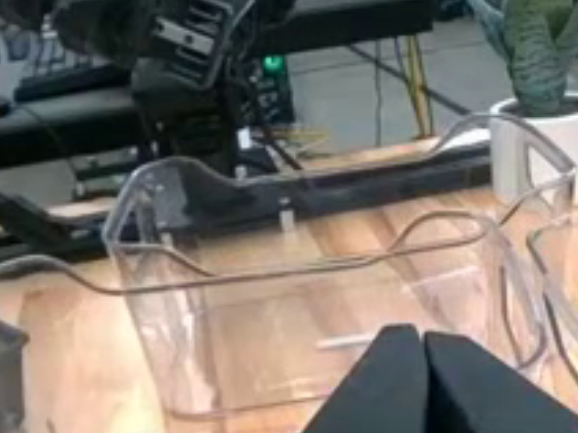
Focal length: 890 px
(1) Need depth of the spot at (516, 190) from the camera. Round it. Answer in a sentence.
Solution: The depth of the spot at (516, 190) is 73 centimetres.
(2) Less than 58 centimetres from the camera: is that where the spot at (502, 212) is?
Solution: no
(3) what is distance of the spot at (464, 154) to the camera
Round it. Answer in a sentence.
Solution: The z-distance from the camera to the spot at (464, 154) is 83 centimetres.
